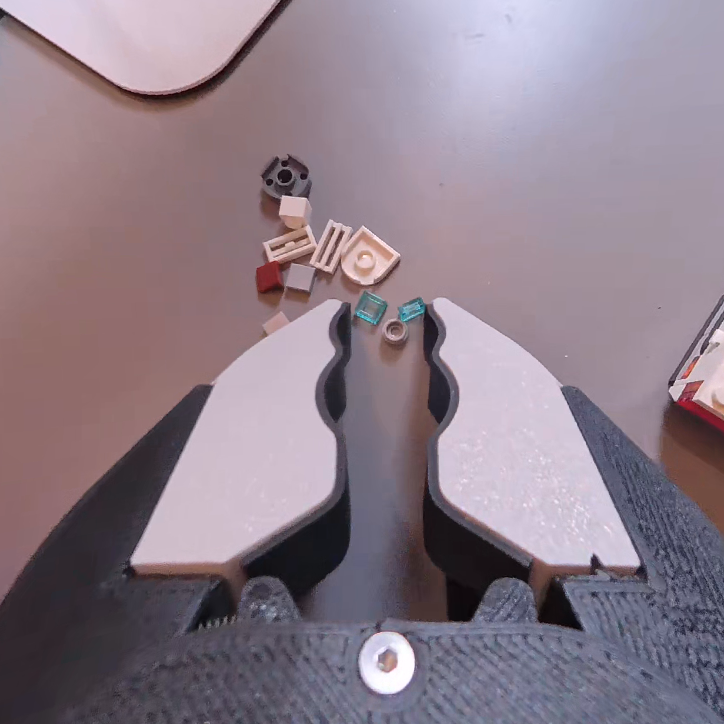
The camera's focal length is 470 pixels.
- the white cube at 295,209 distance from viewpoint: 14.8 centimeters
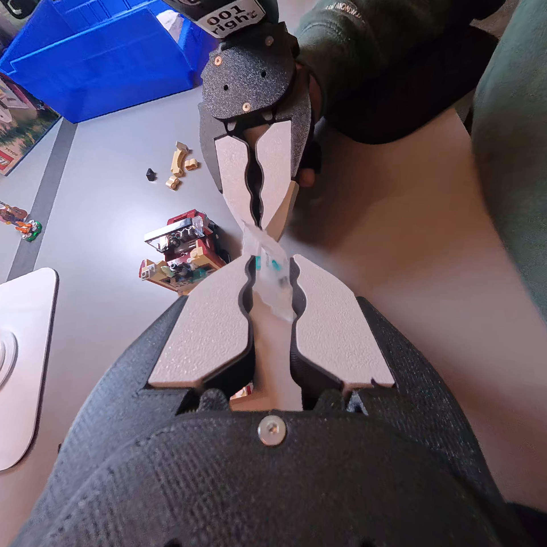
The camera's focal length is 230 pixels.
- the point at 323,218 distance from viewpoint: 23.8 centimeters
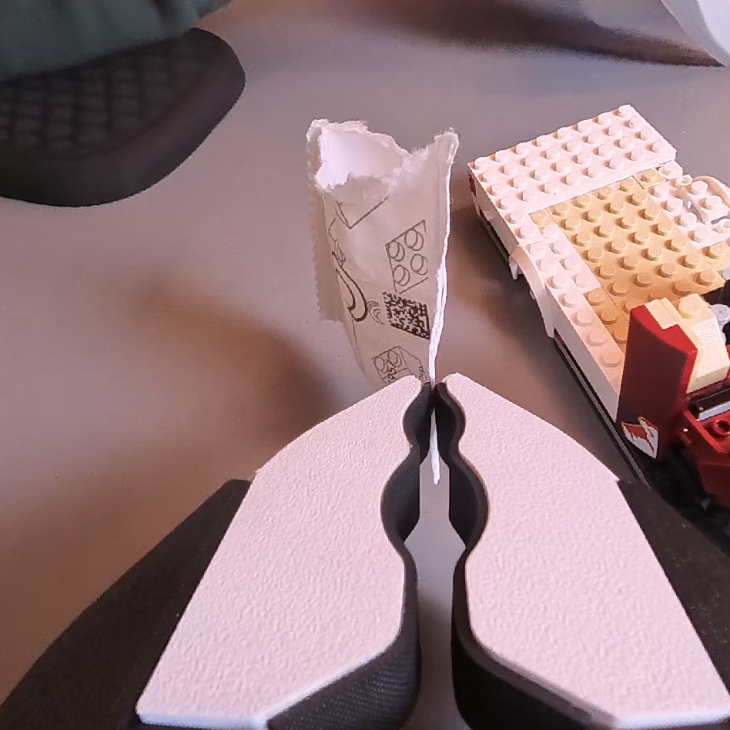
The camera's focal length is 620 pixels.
- the black armrest at 75,115 distance from viewpoint: 32.7 centimeters
